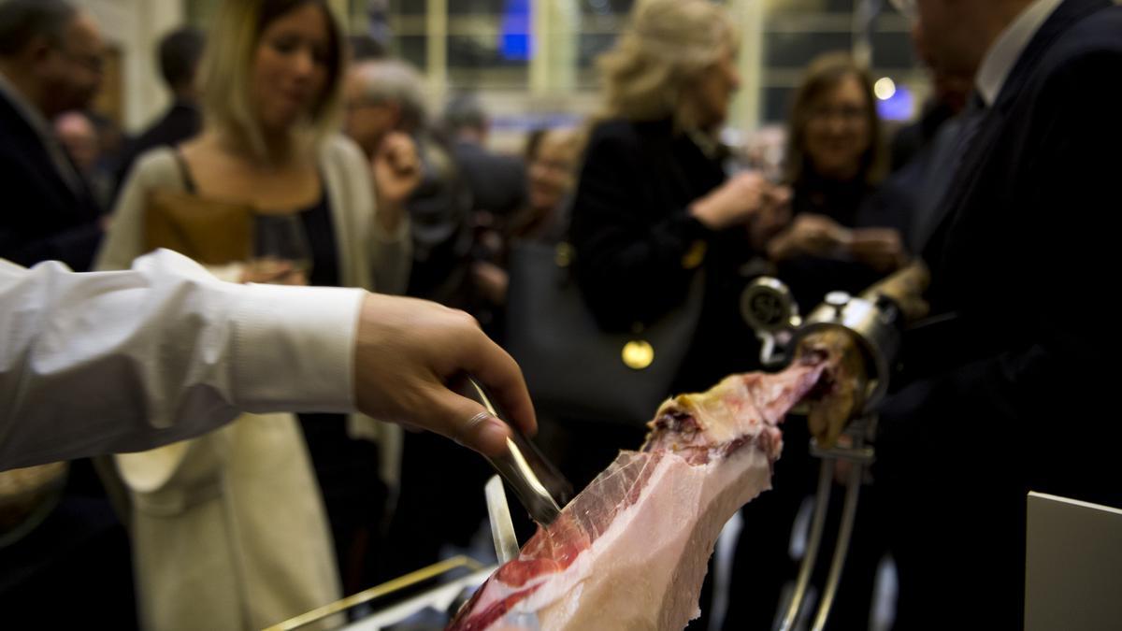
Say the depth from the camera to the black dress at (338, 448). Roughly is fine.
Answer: 207 centimeters
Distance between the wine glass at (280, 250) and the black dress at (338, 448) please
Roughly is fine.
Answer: 31 centimeters
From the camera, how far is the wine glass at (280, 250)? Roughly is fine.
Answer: 203 centimeters
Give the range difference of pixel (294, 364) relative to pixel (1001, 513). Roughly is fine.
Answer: -23 centimeters
